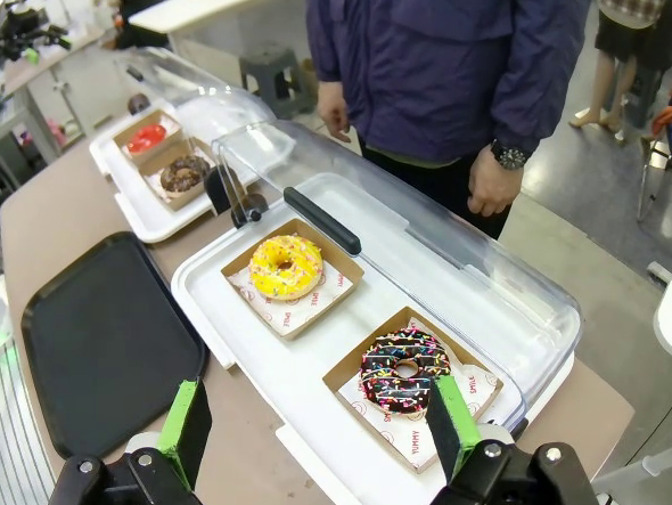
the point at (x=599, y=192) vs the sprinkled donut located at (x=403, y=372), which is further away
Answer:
the point at (x=599, y=192)
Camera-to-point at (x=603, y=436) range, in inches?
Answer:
about 14.0 in
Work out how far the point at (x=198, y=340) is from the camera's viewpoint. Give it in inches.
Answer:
about 19.8 in
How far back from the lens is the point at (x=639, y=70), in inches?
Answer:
about 69.9 in
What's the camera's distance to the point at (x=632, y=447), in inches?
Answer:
about 39.0 in
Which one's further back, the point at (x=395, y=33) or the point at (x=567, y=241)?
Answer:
the point at (x=567, y=241)
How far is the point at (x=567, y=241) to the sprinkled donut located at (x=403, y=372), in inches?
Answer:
about 57.7 in
